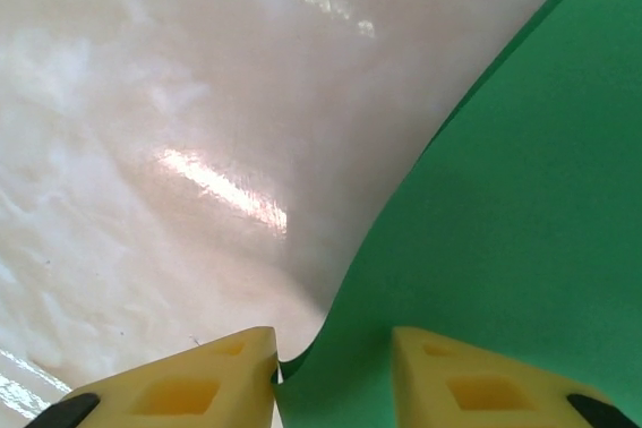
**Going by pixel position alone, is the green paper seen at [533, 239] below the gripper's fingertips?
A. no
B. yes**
A.

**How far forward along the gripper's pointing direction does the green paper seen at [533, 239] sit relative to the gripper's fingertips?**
0.3 inches.

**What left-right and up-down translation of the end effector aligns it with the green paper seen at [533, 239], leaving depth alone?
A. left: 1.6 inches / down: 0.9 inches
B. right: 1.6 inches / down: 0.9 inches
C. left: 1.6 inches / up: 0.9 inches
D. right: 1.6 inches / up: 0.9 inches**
D.

